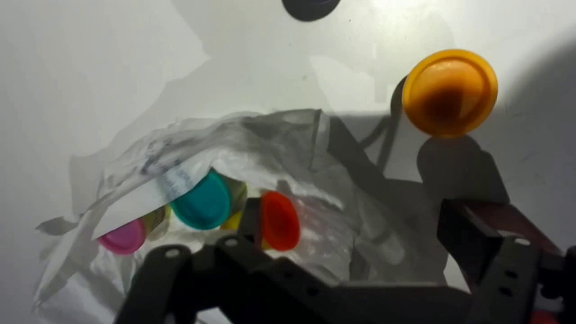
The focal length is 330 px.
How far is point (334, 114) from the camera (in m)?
0.267
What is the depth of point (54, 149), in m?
0.348
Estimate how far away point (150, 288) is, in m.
0.091
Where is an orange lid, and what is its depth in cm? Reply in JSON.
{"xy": [450, 92], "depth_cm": 19.5}
